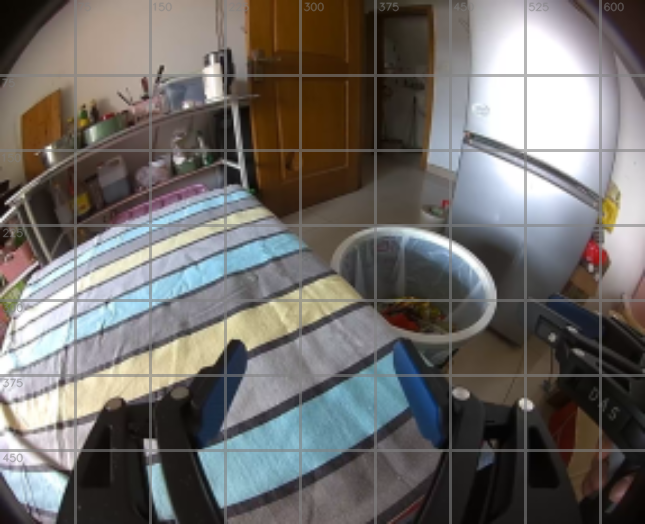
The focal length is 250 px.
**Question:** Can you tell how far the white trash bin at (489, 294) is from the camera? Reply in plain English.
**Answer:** 0.278 m from the camera.

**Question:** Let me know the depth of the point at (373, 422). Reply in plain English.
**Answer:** I'd say 0.139 m.

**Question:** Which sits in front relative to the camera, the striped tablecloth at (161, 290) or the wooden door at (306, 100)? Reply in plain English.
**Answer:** The striped tablecloth, I think.

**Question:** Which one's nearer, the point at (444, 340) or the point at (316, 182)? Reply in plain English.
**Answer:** Pretty sure it's the point at (444, 340).

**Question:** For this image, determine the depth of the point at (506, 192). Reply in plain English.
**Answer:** Looks like 0.526 m.

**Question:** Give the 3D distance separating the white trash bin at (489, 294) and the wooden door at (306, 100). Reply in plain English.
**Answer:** My estimate is 1.305 m.

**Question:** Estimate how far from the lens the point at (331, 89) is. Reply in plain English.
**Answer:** It's roughly 1.133 m from the lens.

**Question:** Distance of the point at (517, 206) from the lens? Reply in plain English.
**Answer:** Close to 0.513 m.

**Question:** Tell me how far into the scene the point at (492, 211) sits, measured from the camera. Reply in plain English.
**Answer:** Somewhere near 0.589 m.

